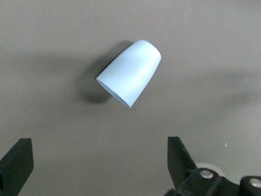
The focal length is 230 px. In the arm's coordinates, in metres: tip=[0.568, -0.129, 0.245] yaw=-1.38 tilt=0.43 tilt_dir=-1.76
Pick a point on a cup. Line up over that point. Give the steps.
Cup: at (128, 73)
Where the gripper would land: (51, 71)
Error right in the picture ~ 0.113 m
Error up in the picture ~ -0.004 m
Picture right, in the arm's axes = (cos(yaw), sin(yaw)) = (cos(-1.38), sin(-1.38)) = (0.190, -0.982)
Picture up, in the arm's axes = (-sin(yaw), cos(yaw)) = (0.982, 0.190)
Move = error right * picture right + error up * picture up = 0.113 * (0.190, -0.982) + (-0.004) * (0.982, 0.190) = (0.018, -0.112) m
Goal = tip + move = (0.568, -0.129) + (0.018, -0.112) = (0.586, -0.241) m
Distance to move = sqrt(0.018**2 + (-0.112)**2) = 0.113 m
Lined up before the move (within 0.02 m)? 0.113 >= 0.02, so no
